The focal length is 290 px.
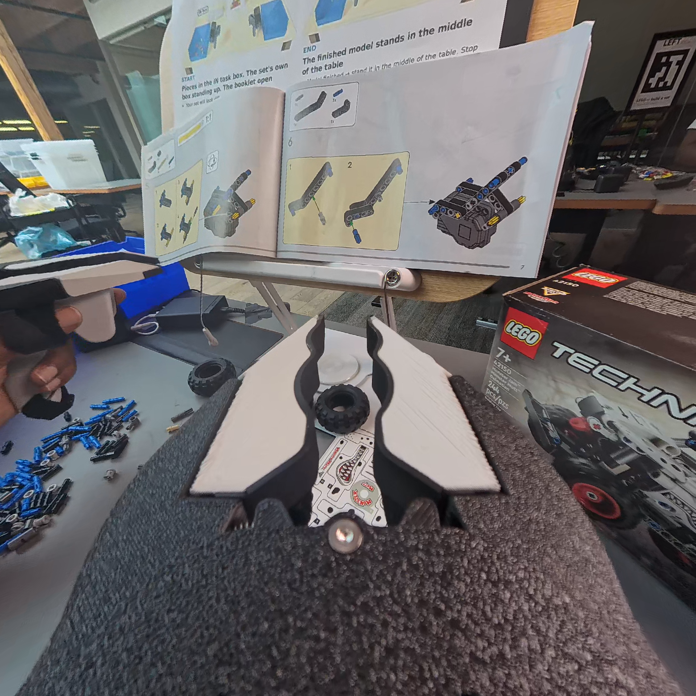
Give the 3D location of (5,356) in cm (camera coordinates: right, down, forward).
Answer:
(-23.8, 0.6, 20.3)

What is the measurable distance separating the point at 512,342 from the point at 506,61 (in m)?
0.171

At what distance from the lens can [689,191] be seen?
110.6 cm

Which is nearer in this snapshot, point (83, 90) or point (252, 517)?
point (252, 517)

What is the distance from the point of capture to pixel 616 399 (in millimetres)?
169

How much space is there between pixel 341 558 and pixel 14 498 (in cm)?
38.7

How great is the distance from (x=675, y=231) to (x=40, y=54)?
7.984 meters

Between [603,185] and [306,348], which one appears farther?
[603,185]

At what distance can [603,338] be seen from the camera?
6.57 inches

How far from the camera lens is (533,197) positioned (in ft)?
0.556

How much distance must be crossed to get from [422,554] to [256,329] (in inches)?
18.77

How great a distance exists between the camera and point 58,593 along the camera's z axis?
0.686ft

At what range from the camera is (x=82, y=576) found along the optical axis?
0.165 feet

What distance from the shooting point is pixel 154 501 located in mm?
60

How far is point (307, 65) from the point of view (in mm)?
220

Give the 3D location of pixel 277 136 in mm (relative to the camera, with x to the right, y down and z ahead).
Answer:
(-56, -168, 233)

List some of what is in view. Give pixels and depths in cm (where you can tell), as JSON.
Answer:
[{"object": "sticker sheet", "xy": [350, 478], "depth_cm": 25.8}, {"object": "black tyre", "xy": [342, 408]}, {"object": "blue bin", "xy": [150, 286], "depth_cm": 57.8}, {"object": "open instruction booklet", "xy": [414, 169], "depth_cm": 19.4}]

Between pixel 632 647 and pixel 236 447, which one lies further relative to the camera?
pixel 236 447
